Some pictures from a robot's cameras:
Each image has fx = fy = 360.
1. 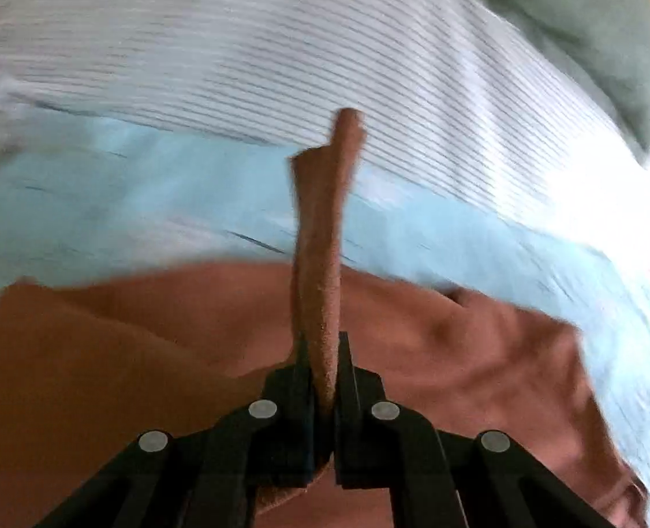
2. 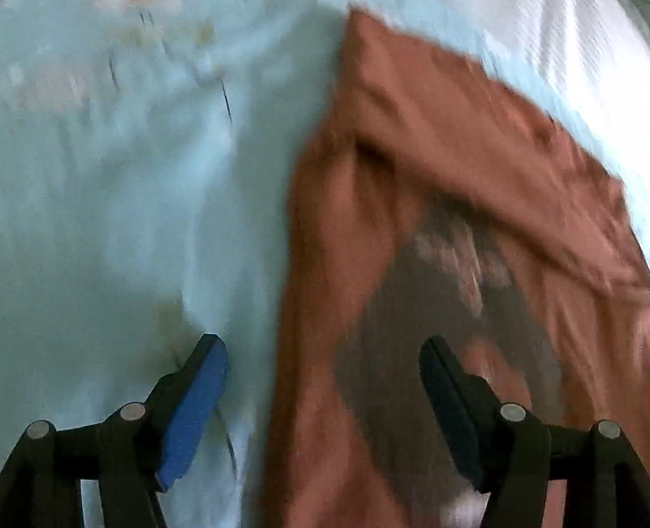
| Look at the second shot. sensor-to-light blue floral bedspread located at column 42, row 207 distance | 115 mm |
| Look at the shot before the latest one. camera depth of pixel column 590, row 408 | 278 mm |
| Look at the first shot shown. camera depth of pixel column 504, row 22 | 331 mm |
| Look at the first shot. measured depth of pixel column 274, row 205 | 344 mm |
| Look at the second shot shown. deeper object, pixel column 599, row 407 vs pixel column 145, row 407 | pixel column 599, row 407 |
